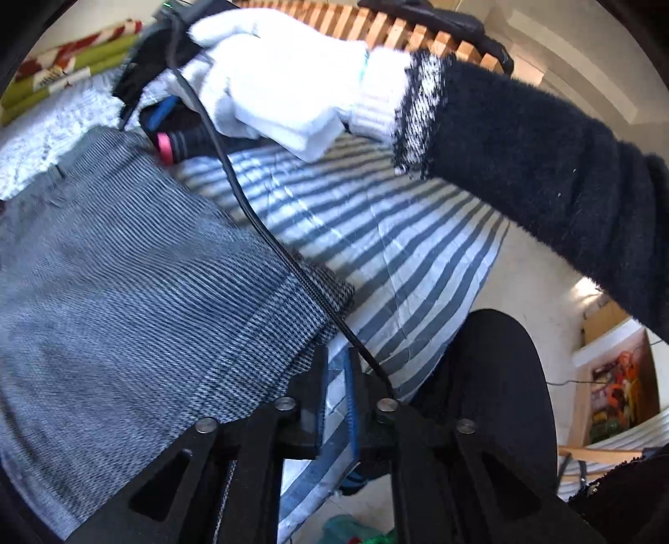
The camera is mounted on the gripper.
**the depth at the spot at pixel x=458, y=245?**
In this image, the depth of the spot at pixel x=458, y=245 is roughly 295 millimeters.

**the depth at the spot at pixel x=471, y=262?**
In this image, the depth of the spot at pixel x=471, y=262 is roughly 287 millimeters.

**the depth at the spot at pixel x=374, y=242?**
In this image, the depth of the spot at pixel x=374, y=242 is roughly 233 millimeters.

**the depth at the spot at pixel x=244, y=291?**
In this image, the depth of the spot at pixel x=244, y=291 is roughly 136 millimeters.

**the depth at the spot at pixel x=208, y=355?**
In this image, the depth of the spot at pixel x=208, y=355 is roughly 117 millimeters.

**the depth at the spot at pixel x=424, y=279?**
In this image, the depth of the spot at pixel x=424, y=279 is roughly 234 millimeters.

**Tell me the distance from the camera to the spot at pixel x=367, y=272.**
From where the picture was taken, the spot at pixel x=367, y=272 is about 209 millimeters away.

